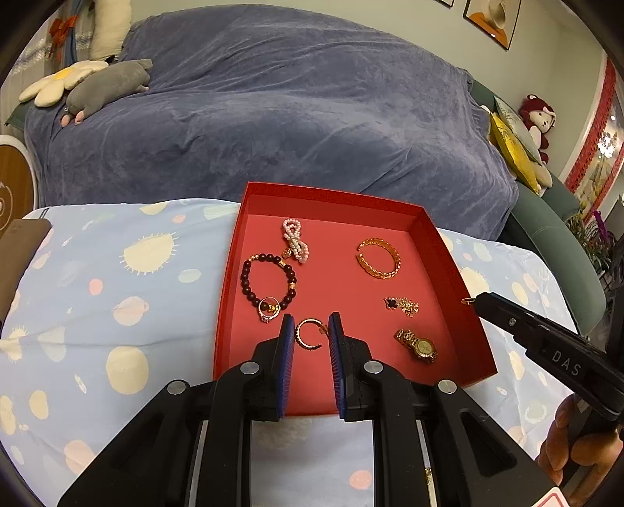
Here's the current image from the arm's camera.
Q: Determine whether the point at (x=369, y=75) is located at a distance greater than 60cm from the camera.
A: yes
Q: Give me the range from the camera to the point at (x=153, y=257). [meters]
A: 0.224m
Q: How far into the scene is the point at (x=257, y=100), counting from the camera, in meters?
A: 0.664m
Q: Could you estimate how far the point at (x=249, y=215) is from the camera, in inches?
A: 11.7in
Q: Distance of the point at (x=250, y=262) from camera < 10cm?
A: no
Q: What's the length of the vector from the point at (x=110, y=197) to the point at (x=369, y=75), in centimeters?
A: 117.3cm
